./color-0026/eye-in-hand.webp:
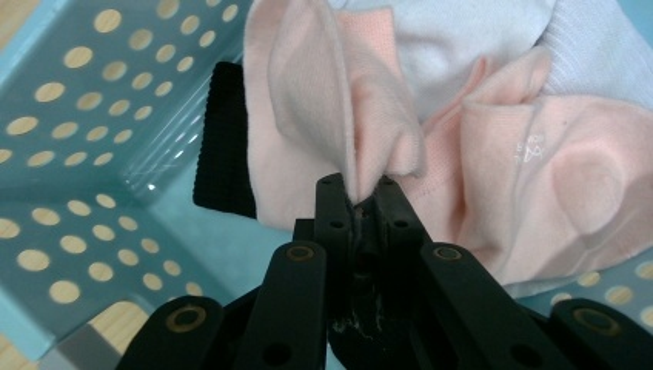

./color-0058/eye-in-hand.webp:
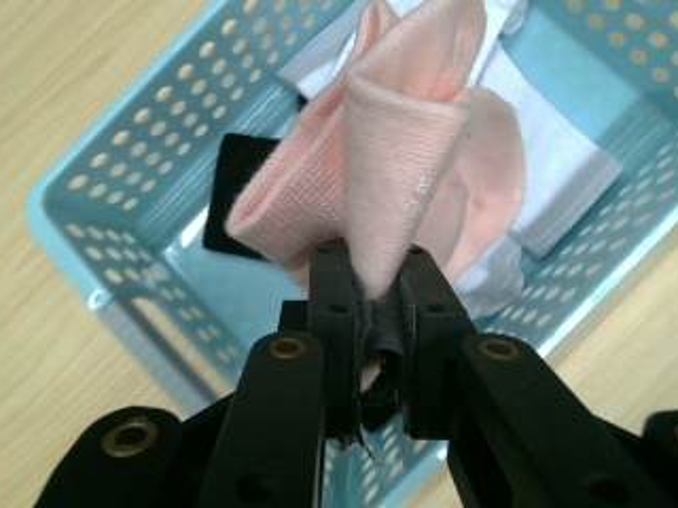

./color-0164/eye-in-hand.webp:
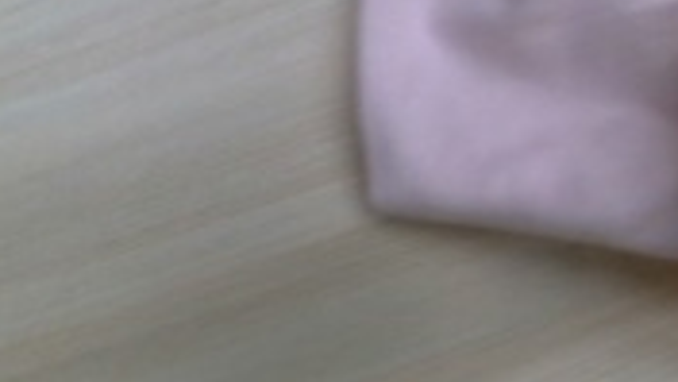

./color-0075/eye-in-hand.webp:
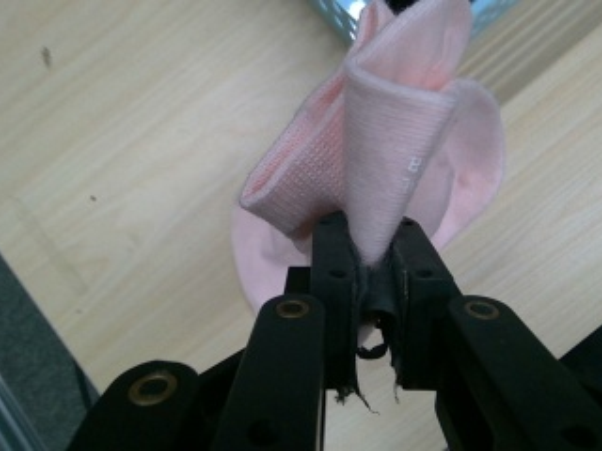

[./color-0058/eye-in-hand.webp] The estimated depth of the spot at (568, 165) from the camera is 261 millimeters.
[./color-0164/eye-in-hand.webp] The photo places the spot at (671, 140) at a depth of 158 millimeters.
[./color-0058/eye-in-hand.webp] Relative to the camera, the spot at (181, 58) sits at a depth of 213 millimeters.
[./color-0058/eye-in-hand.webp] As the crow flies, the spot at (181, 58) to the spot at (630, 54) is 237 millimeters.
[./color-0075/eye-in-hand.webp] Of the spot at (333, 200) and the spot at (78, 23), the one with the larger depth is the spot at (78, 23).
